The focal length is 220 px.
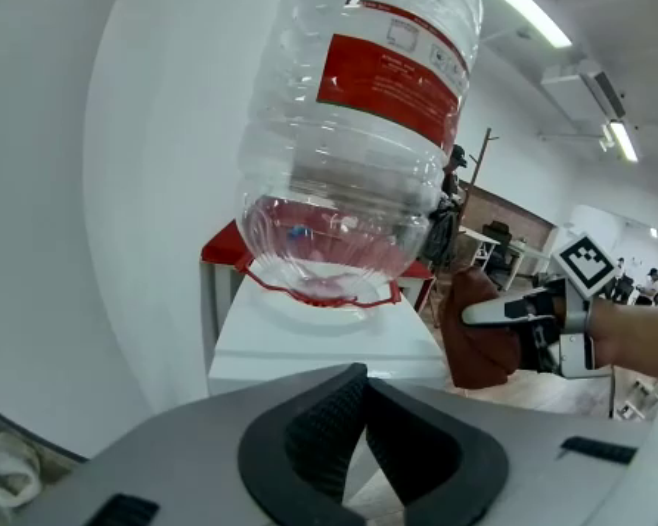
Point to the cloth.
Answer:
(472,341)

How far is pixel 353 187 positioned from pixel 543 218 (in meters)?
4.907

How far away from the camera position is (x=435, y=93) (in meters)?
0.149

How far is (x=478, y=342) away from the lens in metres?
0.216

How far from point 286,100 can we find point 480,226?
384.2 centimetres

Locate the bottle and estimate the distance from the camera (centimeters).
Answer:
(365, 106), 14.6 centimeters

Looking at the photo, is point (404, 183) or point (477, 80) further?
point (477, 80)

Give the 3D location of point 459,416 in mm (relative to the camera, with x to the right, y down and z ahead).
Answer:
(43, 53, 57)

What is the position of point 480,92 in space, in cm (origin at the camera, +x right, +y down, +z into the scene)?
(190.6, -233.3, 211.9)

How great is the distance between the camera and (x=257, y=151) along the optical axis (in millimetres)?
195

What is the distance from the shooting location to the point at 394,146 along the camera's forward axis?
163 mm

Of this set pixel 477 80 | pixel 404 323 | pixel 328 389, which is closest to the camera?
pixel 328 389

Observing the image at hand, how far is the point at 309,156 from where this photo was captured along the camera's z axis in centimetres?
17.1

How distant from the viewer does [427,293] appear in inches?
33.55

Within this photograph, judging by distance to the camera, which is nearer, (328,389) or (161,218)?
(328,389)

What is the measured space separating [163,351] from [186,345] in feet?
0.454

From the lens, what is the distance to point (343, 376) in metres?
0.090

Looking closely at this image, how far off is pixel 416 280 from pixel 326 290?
66.1cm

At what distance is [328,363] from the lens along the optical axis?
222mm
